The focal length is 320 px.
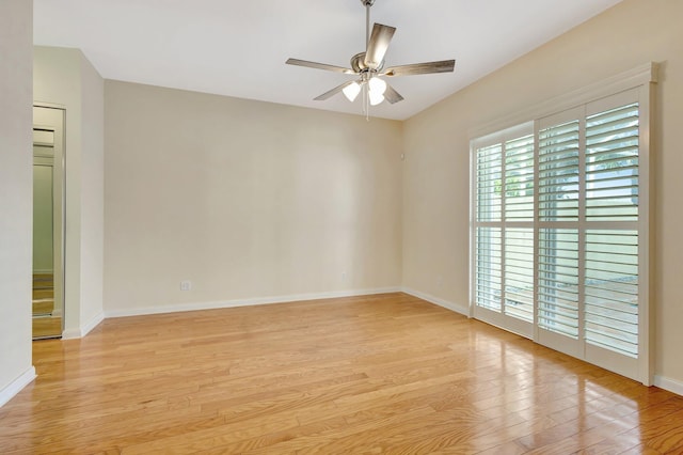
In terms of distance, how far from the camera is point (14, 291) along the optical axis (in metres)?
2.12

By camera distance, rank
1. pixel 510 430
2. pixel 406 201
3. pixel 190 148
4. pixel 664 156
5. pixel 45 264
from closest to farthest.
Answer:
1. pixel 510 430
2. pixel 664 156
3. pixel 45 264
4. pixel 190 148
5. pixel 406 201

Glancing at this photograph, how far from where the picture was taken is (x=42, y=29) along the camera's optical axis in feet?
9.05

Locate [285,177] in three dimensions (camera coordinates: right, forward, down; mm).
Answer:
(-811, 4578, -719)

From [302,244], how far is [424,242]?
1.82 m

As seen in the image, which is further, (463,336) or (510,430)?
(463,336)

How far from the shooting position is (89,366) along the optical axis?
253 cm

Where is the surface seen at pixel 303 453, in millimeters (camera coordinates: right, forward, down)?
(-190, 1583, 1130)

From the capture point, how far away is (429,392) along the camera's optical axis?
217 cm

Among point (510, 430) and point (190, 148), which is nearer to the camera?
point (510, 430)

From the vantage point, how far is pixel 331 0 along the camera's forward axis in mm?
2393

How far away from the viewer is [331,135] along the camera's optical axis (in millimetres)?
4844

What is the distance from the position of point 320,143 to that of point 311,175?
515 millimetres

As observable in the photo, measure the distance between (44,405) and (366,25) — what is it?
3.54 metres

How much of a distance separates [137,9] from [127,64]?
1.12 metres

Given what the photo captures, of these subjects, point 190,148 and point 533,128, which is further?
point 190,148

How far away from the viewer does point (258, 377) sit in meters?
2.38

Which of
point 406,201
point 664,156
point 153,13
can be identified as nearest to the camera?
point 664,156

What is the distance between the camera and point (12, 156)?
6.87 ft

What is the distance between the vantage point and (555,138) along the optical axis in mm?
2857

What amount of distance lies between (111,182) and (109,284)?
4.05 ft

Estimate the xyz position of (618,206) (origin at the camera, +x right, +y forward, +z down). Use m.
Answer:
(2.09, 2.38, -0.16)

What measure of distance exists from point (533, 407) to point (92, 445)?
251cm
